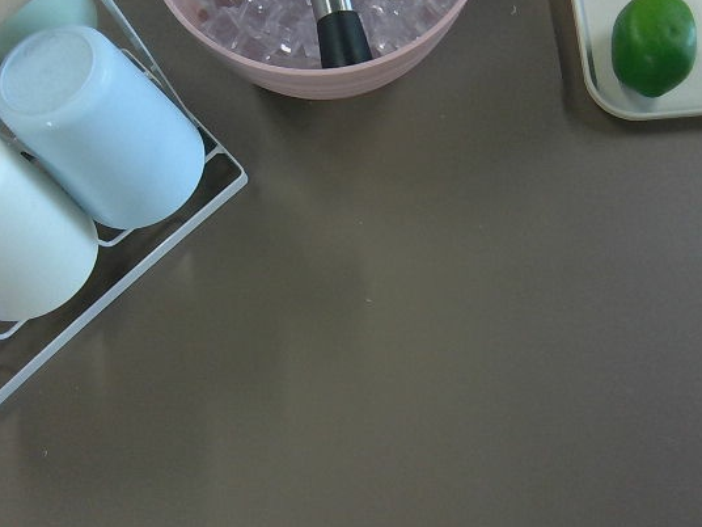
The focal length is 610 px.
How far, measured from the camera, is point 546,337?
1.267 ft

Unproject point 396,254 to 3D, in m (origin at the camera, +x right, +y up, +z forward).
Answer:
(0.030, 0.006, 0.400)

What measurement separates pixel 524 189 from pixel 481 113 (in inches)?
2.41

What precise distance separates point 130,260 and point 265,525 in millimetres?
189

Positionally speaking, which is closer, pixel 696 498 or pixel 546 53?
pixel 696 498

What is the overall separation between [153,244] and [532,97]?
276 millimetres

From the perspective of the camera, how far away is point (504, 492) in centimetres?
36.8

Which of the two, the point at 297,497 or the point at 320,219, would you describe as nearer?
the point at 297,497

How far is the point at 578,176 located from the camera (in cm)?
40.8

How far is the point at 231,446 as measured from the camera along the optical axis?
14.91 inches

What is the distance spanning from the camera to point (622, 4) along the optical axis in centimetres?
43.1

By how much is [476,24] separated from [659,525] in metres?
0.347

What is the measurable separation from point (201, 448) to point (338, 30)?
0.262 metres

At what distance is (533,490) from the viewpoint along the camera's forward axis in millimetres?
368

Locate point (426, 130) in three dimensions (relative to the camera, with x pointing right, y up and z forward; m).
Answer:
(0.052, 0.091, 0.418)

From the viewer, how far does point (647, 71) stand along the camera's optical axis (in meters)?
0.385

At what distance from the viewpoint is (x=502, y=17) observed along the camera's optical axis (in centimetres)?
43.4

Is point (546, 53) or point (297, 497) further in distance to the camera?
point (546, 53)

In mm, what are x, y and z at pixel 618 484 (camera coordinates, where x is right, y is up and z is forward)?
(162, -133, 367)

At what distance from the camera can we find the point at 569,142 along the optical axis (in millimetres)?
413

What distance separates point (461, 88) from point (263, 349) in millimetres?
224
